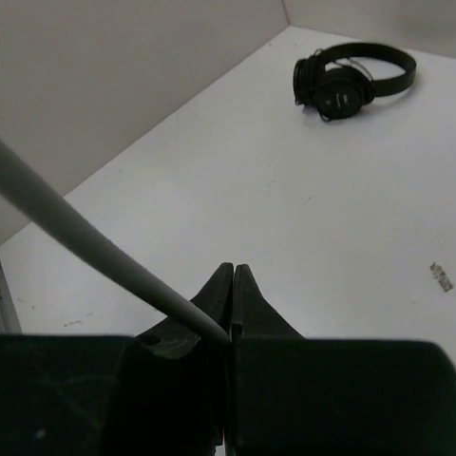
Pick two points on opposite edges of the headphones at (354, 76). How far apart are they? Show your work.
Actual size ≈ 17.4 cm
Endpoints: (296, 95), (413, 59)
Apparent size = sqrt((413 - 296)^2 + (95 - 59)^2) = 122 px
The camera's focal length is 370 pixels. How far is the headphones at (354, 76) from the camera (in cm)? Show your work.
Distance = focal length * actual size / apparent size = 370 * 17.4 / 122 = 52.8 cm
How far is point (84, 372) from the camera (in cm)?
3.1
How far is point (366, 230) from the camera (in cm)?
40.7
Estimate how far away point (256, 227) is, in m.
0.461
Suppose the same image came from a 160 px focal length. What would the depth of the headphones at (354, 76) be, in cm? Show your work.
Distance = focal length * actual size / apparent size = 160 * 17.4 / 122 = 22.8 cm
